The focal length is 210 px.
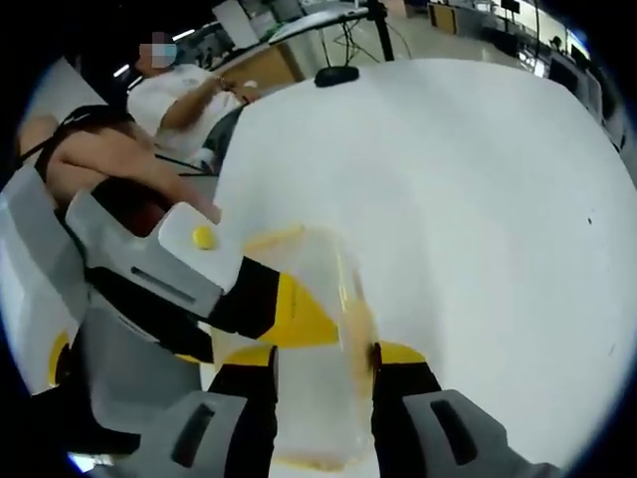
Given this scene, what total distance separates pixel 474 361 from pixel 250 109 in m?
0.63

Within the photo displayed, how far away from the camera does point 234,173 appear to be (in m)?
0.33

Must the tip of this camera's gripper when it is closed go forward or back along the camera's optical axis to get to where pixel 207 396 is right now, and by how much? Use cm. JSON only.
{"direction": "back", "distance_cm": 8.0}

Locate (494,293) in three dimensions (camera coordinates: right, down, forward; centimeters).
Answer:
(16.5, 4.6, 14.9)

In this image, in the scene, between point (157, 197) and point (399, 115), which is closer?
point (157, 197)

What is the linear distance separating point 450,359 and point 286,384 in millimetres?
162

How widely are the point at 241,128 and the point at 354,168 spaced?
31.2 centimetres

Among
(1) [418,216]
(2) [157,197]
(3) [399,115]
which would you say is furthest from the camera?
(3) [399,115]

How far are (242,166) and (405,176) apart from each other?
10.42 inches

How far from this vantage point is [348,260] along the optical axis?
0.689 ft

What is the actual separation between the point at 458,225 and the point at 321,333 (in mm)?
182

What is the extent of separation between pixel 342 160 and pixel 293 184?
7.3 centimetres

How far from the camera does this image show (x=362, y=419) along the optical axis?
147mm

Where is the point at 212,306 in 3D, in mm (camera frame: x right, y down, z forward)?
(-36, 20, 61)

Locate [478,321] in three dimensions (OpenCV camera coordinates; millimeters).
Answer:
(144, 70, 146)

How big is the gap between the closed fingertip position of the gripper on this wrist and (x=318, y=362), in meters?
0.08

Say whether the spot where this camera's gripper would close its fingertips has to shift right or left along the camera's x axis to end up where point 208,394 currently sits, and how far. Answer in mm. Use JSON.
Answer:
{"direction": "left", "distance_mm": 48}

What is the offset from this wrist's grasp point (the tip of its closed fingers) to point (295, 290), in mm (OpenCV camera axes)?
(-22, -38, -48)

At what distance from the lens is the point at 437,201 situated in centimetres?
20.0

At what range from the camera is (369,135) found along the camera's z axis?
0.27m

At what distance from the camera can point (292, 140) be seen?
1.024ft

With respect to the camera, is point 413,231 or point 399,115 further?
point 399,115

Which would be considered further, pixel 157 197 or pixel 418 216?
pixel 418 216

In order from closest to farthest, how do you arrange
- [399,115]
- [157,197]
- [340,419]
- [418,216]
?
[157,197] < [340,419] < [418,216] < [399,115]

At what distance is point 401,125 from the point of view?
25.5cm

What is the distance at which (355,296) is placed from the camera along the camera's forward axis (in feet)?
0.63

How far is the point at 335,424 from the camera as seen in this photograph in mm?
151
